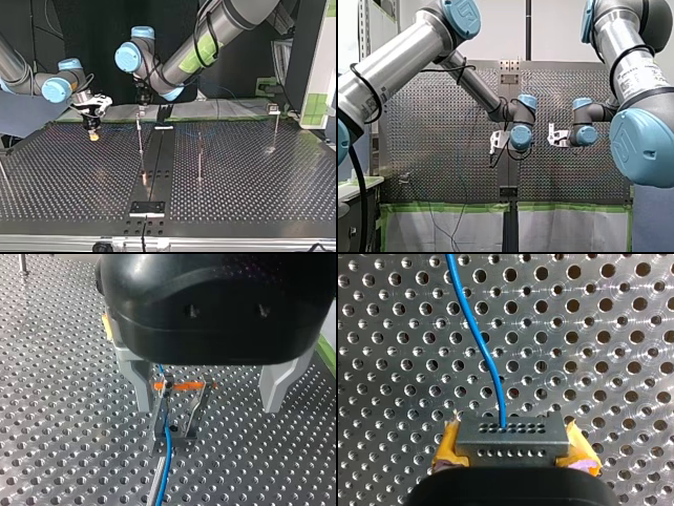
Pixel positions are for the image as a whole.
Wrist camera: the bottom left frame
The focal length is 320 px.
Can you tell how far the point at (7, 378) is from the camera?
It's roughly 39.5 centimeters from the lens.

How far back from the lens is the post located at (152, 490)?
About 25.5 centimeters from the camera.

Tell me the distance from the viewpoint to the clip located at (202, 403).
The clip located at (202, 403) sits about 19.9 centimeters away.

Judge whether the point at (52, 276) lies more than 100 centimeters away from the camera.
no

What's the spatial distance between the clip located at (202, 403) and the post located at (152, 490)?
9.9 centimeters

